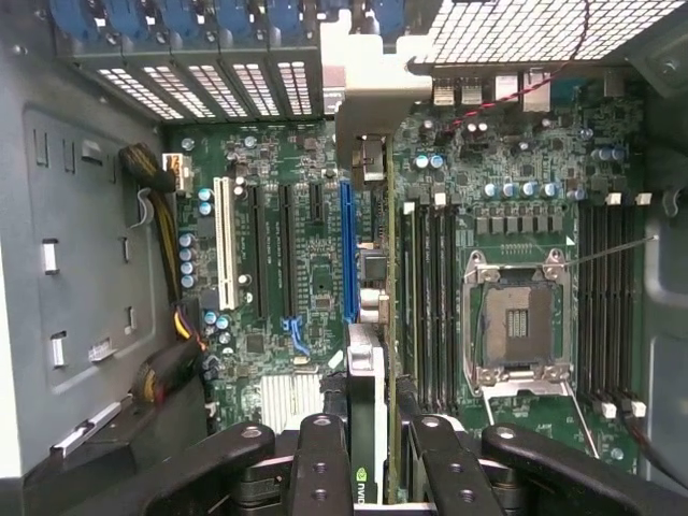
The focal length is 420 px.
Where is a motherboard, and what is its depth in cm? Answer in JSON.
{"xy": [510, 194], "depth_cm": 28.2}
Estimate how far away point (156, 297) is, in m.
0.267
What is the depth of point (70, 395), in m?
0.177
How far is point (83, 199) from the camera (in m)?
0.193
